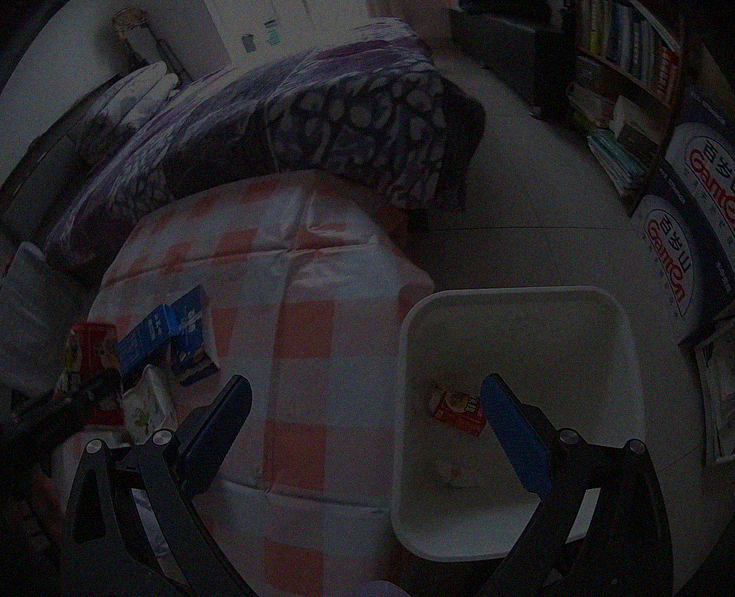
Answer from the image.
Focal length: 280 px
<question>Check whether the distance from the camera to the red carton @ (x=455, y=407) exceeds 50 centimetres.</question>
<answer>no</answer>
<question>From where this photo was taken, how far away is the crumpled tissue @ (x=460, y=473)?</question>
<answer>I'd say 35.0 centimetres.</answer>
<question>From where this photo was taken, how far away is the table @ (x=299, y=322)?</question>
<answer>Looks like 25.6 centimetres.</answer>
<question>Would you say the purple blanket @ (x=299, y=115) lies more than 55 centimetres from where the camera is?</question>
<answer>no</answer>
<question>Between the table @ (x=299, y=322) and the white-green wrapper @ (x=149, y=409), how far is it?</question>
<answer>I'd say 19.4 centimetres.</answer>
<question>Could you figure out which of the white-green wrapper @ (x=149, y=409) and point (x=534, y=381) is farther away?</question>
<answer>The farther one is point (x=534, y=381).</answer>
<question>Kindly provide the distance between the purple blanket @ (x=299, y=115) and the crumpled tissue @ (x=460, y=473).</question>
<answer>Around 59.5 centimetres.</answer>
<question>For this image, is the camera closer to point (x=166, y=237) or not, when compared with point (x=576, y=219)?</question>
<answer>yes</answer>
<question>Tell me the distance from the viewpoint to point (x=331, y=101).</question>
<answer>34.5 centimetres or so.</answer>
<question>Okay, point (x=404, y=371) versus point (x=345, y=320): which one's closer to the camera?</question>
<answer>Closer: point (x=404, y=371)</answer>
